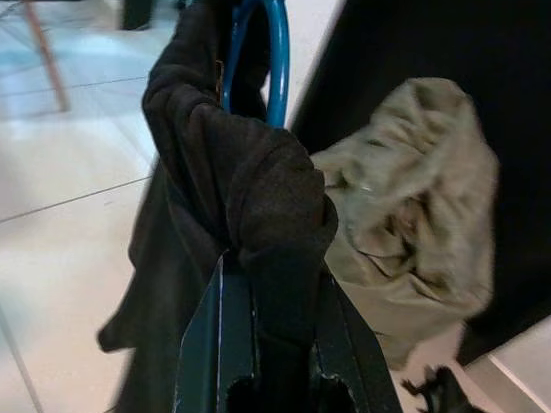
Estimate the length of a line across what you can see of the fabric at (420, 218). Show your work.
Physical size: about 42.6 cm
Opposite edges: (365, 128), (477, 311)
Size in pixels = sqrt((477 - 365)^2 + (311 - 128)^2) = 215 px
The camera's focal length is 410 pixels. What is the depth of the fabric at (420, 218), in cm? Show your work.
Depth = focal length * physical size / size in pixels = 410 * 42.6 / 215 = 81.2 cm
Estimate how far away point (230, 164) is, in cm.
9.4
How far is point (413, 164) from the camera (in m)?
0.81
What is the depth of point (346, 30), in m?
0.98
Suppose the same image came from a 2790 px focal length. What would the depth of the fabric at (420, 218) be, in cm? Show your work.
Depth = focal length * physical size / size in pixels = 2790 * 42.6 / 215 = 552.8 cm
